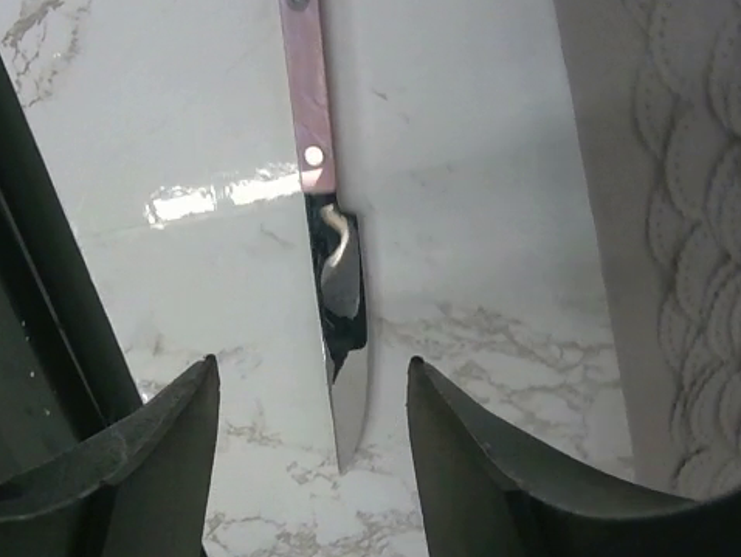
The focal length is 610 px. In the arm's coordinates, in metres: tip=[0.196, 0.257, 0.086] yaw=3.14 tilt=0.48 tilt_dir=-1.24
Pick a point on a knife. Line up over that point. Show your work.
Knife: pixel (334, 228)
Spot straight below the gripper: (347, 271)
Gap right in the image ≈ -0.005 m
Gap up in the image ≈ 0.015 m
Image right, in the arm's axes = (cos(yaw), sin(yaw)) = (cos(3.14), sin(3.14)) = (-1.000, 0.002)
Image up, in the arm's axes = (-sin(yaw), cos(yaw)) = (-0.002, -1.000)
Move = gap right × image right + gap up × image up = -0.005 × (-1.000, 0.002) + 0.015 × (-0.002, -1.000) = (0.005, -0.015) m
Goal = tip + move = (0.196, 0.257) + (0.005, -0.015) = (0.201, 0.242) m
Distance to move = √(0.005² + (-0.015)²) = 0.016 m
Lined up to begin with (within 0.02 m)? 0.016 < 0.02, so yes
